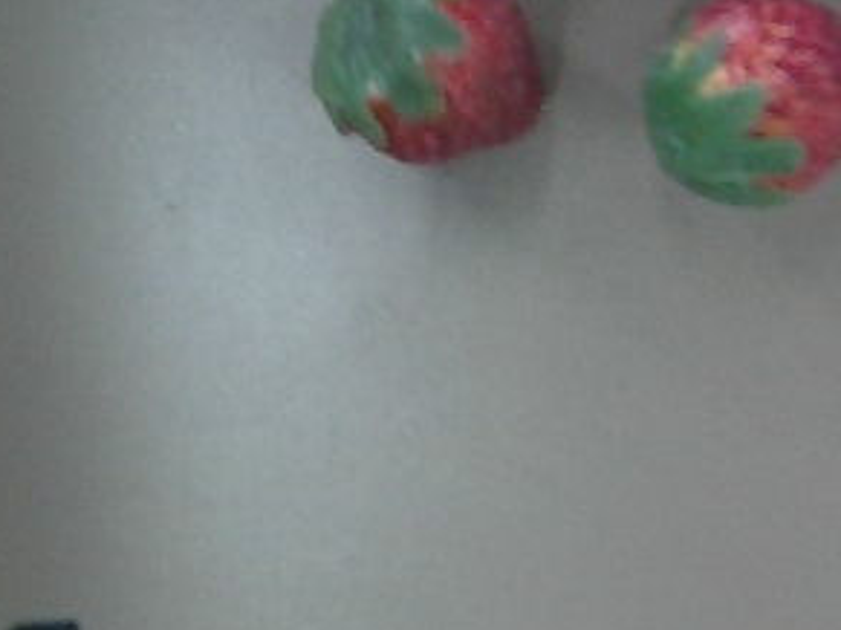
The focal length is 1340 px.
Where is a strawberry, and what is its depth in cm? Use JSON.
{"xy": [426, 65], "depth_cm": 18.2}
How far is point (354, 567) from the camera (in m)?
0.24
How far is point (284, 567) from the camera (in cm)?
24.4
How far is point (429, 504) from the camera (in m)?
0.24
